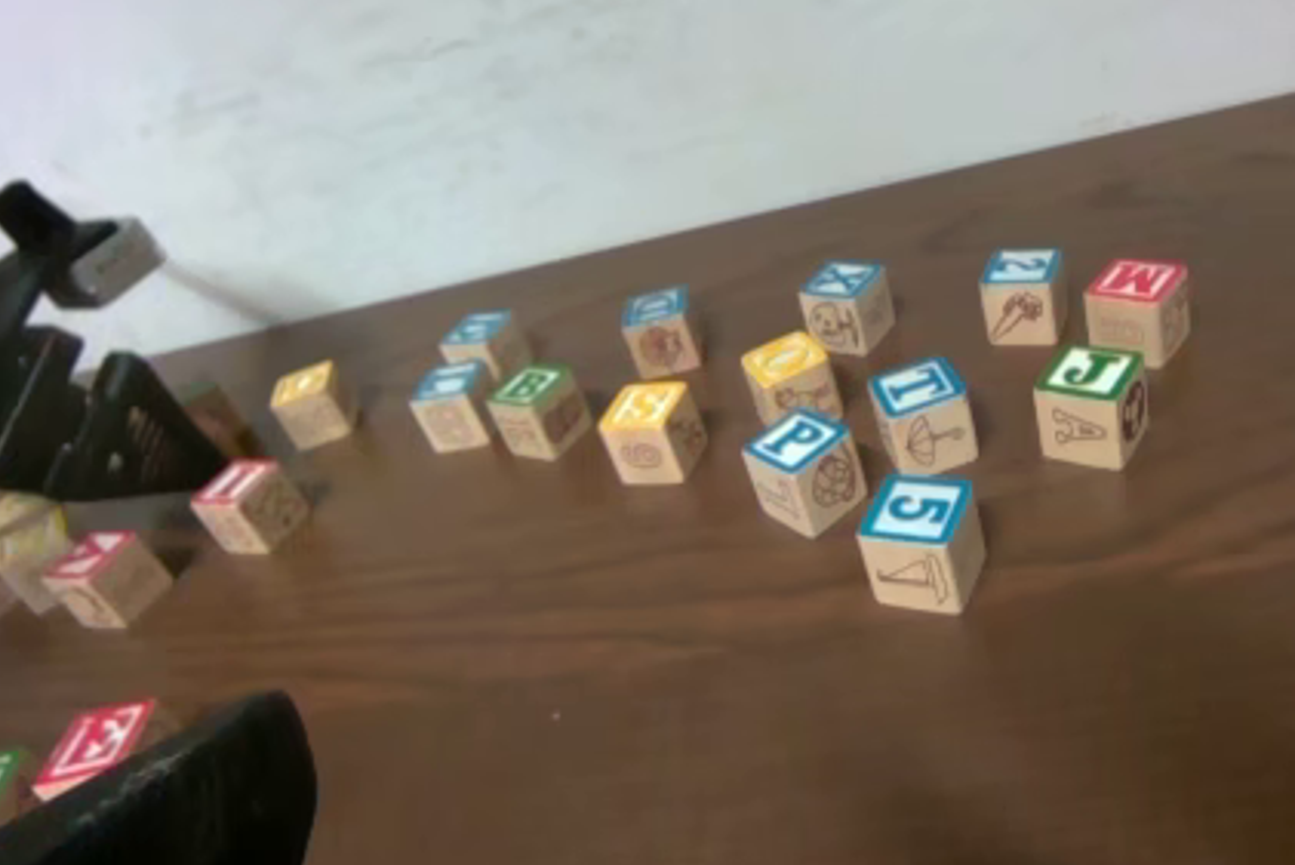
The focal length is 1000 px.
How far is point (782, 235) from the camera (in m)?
0.58
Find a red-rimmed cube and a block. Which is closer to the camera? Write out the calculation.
Red-rimmed cube: at (112, 577), depth ≈ 41.6 cm
Block: at (1136, 297), depth ≈ 37.6 cm
Compare the depths: 37.6 < 41.6
Closer: block
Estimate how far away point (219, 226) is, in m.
0.63
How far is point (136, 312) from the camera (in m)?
0.67
